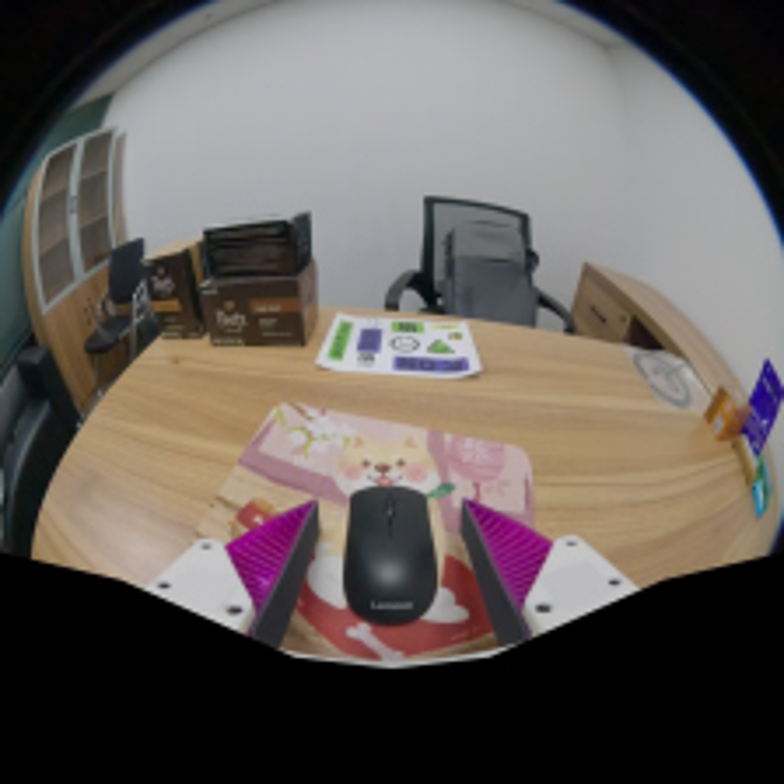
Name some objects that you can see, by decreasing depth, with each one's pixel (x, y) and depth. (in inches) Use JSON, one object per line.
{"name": "black office chair", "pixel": [442, 215], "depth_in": 39.1}
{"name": "white sticker sheet", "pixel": [397, 344], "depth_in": 16.0}
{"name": "brown cardboard box", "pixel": [236, 309], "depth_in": 14.0}
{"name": "brown cardboard box", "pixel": [173, 274], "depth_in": 13.0}
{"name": "black box", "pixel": [264, 246], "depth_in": 12.2}
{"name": "pink cartoon mouse pad", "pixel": [302, 453], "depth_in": 10.3}
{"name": "black computer mouse", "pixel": [390, 561], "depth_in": 6.4}

